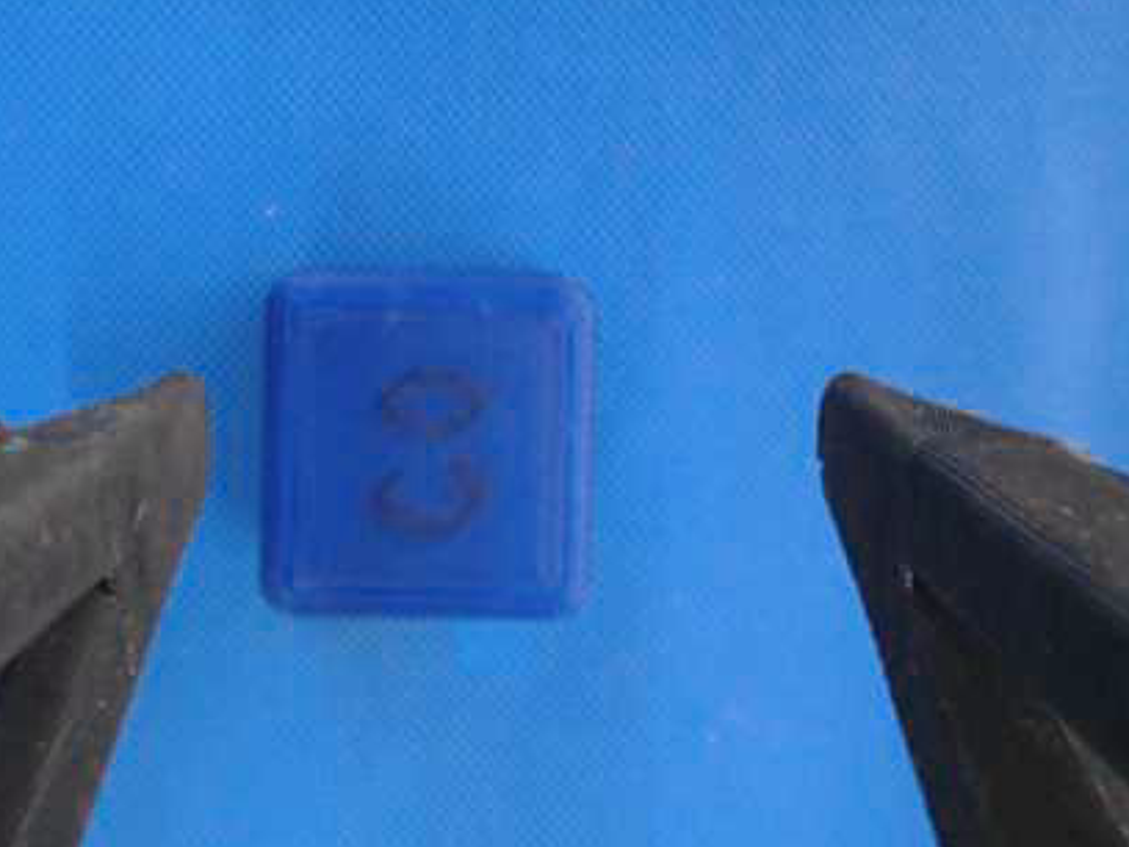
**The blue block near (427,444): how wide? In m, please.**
0.04 meters wide.

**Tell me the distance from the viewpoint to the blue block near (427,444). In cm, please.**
20 centimeters.

